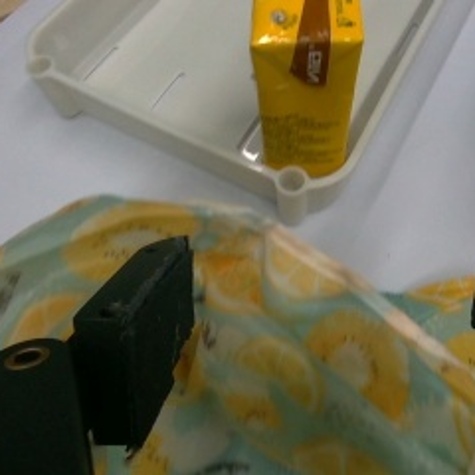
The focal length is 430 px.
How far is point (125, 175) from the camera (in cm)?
25.5
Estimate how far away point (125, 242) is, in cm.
15.6
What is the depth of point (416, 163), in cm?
25.8
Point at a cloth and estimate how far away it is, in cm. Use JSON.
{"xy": [274, 347], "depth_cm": 14.5}
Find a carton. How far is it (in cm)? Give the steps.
Location: (303, 84)
Endpoints: (258, 89), (355, 89)
Apparent span = 355 − 258 = 97 px
True span ≈ 3.9 cm
Depth = focal length × true span / apparent span = 430 × 3.9 / 97 = 17.3 cm
